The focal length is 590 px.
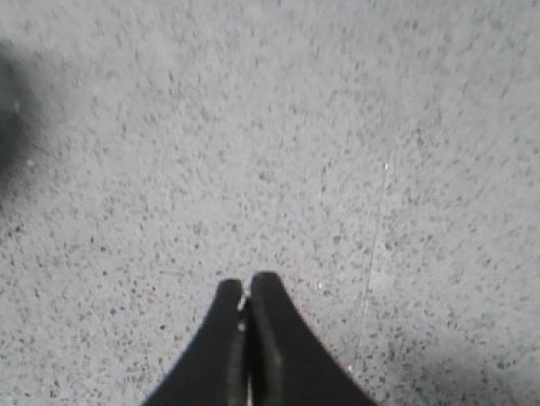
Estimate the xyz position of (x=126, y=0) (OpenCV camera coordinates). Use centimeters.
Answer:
(-8.3, -11.7, 33.7)

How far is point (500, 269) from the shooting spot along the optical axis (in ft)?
0.833

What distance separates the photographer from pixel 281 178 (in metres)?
0.280

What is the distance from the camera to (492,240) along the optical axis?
0.851ft

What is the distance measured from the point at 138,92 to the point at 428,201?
15.5 centimetres

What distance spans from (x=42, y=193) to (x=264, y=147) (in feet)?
0.362

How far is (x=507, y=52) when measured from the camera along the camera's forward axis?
0.981 feet

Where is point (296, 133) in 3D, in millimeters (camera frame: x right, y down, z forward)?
(13, -34, 289)

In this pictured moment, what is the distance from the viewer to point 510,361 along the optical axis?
0.785 ft

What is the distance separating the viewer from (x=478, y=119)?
284 millimetres

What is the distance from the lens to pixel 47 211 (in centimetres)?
28.3

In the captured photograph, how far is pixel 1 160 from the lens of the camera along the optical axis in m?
0.297

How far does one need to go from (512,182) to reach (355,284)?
84 mm

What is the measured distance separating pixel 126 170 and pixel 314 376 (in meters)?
0.226

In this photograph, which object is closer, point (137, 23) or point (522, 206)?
point (522, 206)

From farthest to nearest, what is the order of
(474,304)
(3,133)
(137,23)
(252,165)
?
(137,23) → (3,133) → (252,165) → (474,304)

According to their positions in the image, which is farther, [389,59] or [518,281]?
[389,59]

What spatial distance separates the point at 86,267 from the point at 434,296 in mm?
151

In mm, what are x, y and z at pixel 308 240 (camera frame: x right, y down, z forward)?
(17, 16, 266)

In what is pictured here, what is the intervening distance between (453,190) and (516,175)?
2.9cm

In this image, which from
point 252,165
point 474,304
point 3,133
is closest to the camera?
point 474,304

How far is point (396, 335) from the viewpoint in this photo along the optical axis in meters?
0.246

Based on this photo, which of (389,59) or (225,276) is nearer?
(225,276)
